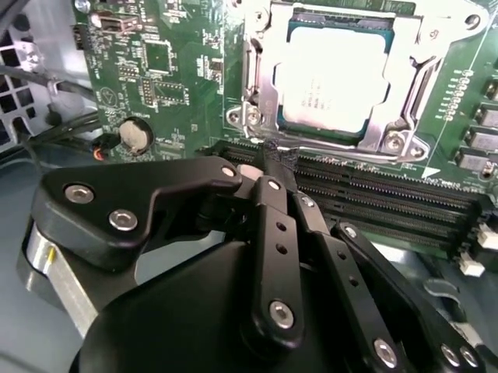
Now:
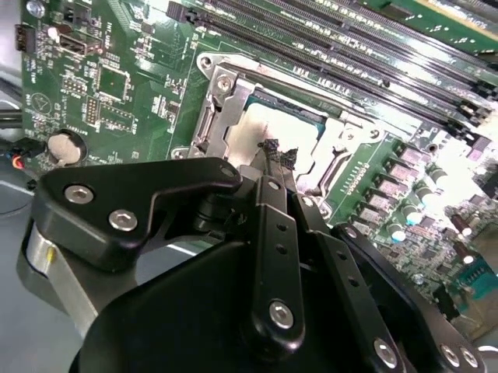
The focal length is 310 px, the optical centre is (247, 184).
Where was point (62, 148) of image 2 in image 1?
[131, 135]
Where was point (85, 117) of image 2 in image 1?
[143, 100]
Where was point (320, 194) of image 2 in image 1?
[408, 127]
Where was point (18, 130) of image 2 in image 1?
[101, 130]
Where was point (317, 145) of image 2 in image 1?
[387, 61]
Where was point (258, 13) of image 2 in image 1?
out of view
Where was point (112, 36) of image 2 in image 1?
[146, 7]
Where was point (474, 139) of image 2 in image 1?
out of view
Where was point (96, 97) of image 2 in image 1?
[147, 76]
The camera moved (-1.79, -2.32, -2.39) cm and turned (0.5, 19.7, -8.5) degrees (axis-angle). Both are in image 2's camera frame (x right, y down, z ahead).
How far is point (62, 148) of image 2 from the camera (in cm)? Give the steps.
Match in image 1: (131, 135)
Lens distortion: small
With the camera's turn undone = (131, 135) rotated by (-0.5, -19.7, 8.5) degrees = (-3, 98)
Parallax in x = -3 − 62 = -65 px
Pixels from centre = -3 − 247 = -250 px
Depth = (focal length × move right − pixels from centre × move ahead) ÷ parallax = (310 × (-1.79) − (-250) × (-2.39)) ÷ (-65) = (-554.9 − 597.5) ÷ (-65) = -1152.4 ÷ (-65) = 17.7 cm
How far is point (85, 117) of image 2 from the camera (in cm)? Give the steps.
Match in image 1: (143, 100)
Lens distortion: small
With the camera's turn undone = (143, 100) rotated by (-0.5, -19.7, 8.5) degrees = (21, 61)
Parallax in x = 21 − 85 = -64 px
Pixels from centre = 21 − 247 = -226 px
Depth = (focal length × move right − pixels from centre × move ahead) ÷ parallax = (310 × (-1.79) − (-226) × (-2.39)) ÷ (-64) = (-554.9 − 540.14) ÷ (-64) = -1095.04 ÷ (-64) = 17.1 cm
